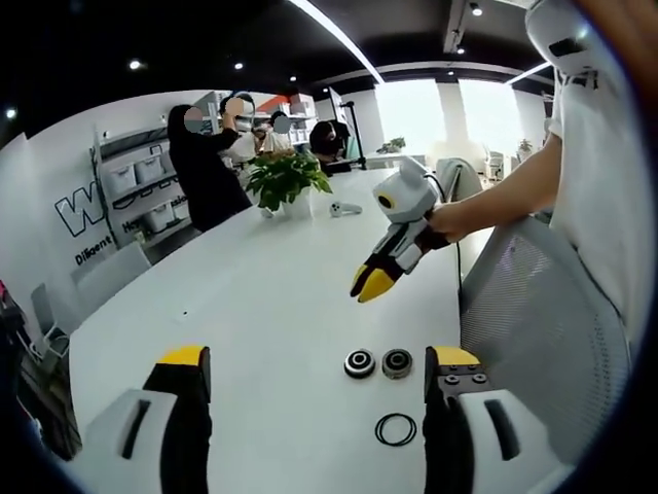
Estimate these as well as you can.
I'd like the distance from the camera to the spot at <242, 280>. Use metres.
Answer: 0.55
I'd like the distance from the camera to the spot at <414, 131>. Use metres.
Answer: 4.45
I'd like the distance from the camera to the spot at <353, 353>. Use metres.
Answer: 0.28
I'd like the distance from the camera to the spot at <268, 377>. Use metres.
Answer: 0.28
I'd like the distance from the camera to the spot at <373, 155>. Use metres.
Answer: 3.51
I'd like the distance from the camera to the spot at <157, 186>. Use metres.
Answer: 2.00
